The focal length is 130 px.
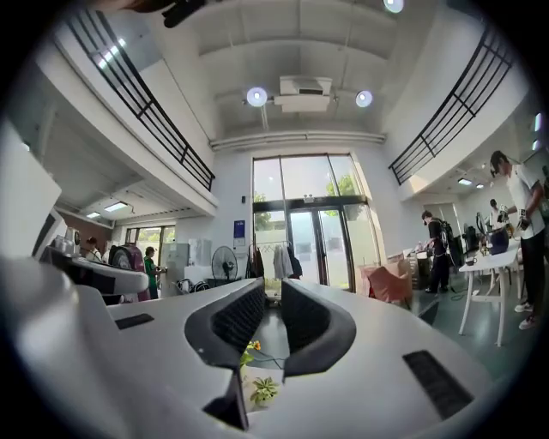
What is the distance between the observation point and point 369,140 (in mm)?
3572

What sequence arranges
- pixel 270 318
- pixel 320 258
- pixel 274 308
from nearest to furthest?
pixel 270 318
pixel 274 308
pixel 320 258

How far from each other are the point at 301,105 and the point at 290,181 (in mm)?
2306

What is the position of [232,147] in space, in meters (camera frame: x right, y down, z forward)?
(-1.376, -2.271, 3.800)

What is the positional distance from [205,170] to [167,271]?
2.888m

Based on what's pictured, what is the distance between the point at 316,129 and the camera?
3.879m

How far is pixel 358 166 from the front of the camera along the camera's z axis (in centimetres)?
369.5

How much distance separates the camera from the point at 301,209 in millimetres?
3569

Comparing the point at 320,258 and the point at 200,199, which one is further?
the point at 320,258

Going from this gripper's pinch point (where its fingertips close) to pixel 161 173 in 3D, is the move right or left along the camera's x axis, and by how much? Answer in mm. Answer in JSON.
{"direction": "left", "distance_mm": 1783}

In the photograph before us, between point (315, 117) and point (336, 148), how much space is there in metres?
1.475

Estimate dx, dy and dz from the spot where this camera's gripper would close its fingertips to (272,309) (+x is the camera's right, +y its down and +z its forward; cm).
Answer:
(-3.9, 191.9, 229.7)

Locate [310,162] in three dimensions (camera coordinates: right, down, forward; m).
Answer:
(1.182, -1.815, 4.046)

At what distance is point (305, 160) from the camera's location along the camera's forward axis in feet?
13.374

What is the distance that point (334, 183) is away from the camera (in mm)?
3721

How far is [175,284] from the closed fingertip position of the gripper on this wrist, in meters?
2.299

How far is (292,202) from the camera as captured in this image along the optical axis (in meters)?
3.616

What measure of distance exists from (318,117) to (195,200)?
4.922 meters

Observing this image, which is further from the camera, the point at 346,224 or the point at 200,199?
the point at 346,224

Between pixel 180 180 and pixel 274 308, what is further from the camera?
pixel 274 308

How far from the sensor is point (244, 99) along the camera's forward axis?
3.168m

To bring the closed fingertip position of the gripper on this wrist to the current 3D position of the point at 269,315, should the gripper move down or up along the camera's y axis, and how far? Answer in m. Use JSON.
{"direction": "down", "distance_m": 1.873}

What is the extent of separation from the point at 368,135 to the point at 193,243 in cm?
628.9

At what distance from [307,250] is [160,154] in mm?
3614

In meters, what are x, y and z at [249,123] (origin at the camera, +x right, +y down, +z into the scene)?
(-0.923, -3.435, 4.087)

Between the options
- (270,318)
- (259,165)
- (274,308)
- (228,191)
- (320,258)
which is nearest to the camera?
(270,318)

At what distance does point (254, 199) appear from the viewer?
3.706 m
